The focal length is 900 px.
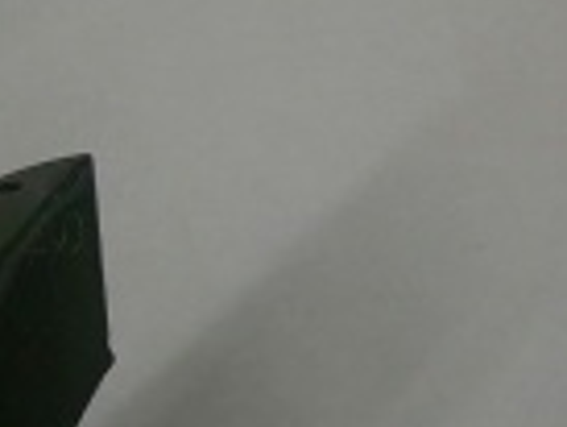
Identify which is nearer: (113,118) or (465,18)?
(113,118)

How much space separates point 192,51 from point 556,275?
3.05 inches

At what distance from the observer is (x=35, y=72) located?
0.160 meters

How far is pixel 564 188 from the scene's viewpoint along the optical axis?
0.546 ft

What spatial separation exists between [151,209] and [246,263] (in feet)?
0.060

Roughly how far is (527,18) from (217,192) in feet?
0.257

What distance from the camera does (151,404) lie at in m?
0.137

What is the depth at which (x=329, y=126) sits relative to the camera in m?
0.164

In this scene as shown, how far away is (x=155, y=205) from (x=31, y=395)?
74 mm

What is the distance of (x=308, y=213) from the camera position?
0.155 meters

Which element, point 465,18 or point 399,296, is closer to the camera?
point 399,296

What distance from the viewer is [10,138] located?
15.3 centimetres

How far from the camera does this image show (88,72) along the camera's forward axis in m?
0.161

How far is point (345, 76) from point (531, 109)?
38 millimetres

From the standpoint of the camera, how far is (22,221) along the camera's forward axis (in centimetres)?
8.4

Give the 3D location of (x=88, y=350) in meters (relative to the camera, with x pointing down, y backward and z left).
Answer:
(0.014, -0.095, 0.020)

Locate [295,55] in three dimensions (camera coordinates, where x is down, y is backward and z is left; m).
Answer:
(-0.030, -0.170, -0.003)

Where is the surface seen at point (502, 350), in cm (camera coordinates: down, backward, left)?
(2.3, -14.9, -3.7)

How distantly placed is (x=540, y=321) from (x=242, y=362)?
0.052 metres

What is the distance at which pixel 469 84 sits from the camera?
6.85 inches
